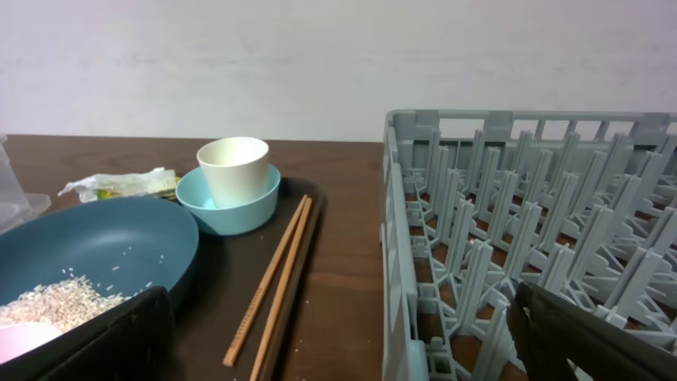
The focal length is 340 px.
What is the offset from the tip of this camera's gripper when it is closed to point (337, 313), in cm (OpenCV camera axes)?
(0.2, 7.3, 20.2)

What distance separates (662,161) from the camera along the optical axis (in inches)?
15.26

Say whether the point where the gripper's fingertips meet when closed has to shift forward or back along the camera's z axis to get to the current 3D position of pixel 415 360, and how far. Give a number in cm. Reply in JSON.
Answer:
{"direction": "forward", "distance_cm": 5.5}

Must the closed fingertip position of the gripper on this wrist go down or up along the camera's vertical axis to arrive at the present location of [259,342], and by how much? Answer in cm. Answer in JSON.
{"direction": "down", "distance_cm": 8.5}

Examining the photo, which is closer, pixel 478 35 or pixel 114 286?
pixel 114 286

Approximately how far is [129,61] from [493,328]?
26.28 inches

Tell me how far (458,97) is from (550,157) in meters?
0.214

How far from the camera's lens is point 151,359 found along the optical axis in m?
0.085

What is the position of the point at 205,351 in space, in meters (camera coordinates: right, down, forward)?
(-0.100, 0.126, 0.263)

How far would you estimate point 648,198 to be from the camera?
400mm

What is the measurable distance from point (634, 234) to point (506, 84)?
292mm

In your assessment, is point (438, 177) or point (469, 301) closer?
point (469, 301)

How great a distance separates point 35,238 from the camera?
13.14 inches

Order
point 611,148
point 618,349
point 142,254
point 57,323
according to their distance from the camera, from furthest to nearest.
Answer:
point 611,148 → point 142,254 → point 57,323 → point 618,349

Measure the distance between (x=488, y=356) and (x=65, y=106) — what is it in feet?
2.611

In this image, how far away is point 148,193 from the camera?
41.9cm

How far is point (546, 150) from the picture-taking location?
1.262ft

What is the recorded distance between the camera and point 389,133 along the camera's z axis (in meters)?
0.382

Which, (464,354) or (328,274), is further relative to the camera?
(328,274)

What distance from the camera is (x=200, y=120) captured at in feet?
2.070

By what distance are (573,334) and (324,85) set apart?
21.59 inches

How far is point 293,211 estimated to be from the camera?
427 mm

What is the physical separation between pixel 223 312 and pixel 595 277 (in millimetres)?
322

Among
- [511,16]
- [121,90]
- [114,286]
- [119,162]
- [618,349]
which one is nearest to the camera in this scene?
[618,349]

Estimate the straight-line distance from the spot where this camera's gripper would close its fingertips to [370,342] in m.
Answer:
0.199

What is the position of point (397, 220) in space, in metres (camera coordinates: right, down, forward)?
(0.043, 0.022, 0.240)

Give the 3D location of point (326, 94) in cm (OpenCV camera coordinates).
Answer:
(-1.5, -16.0, 58.3)
